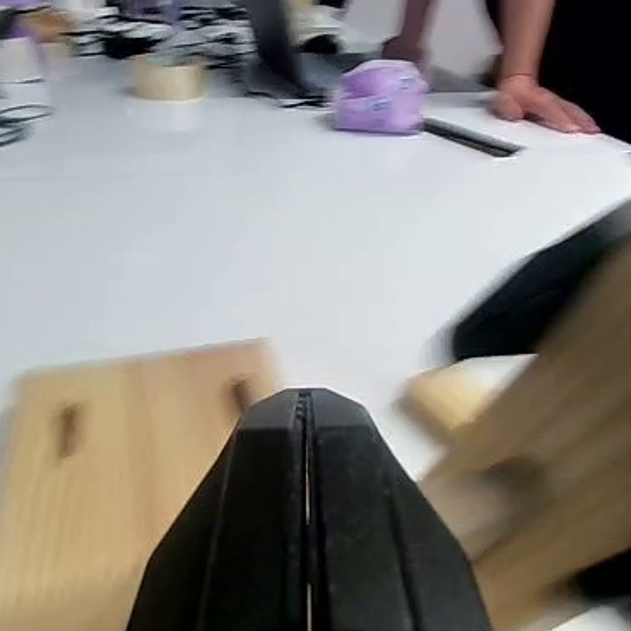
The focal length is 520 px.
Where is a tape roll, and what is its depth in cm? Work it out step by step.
Position in the image: (182, 76)
Opposite edges: (132, 78), (204, 78)
Apparent size = 204 - 132 = 72 px
Physical size ≈ 10.9 cm
Depth = focal length × physical size / apparent size = 520 × 10.9 / 72 = 78.7 cm
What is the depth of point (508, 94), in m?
0.834
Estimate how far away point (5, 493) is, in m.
0.218
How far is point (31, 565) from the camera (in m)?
0.196
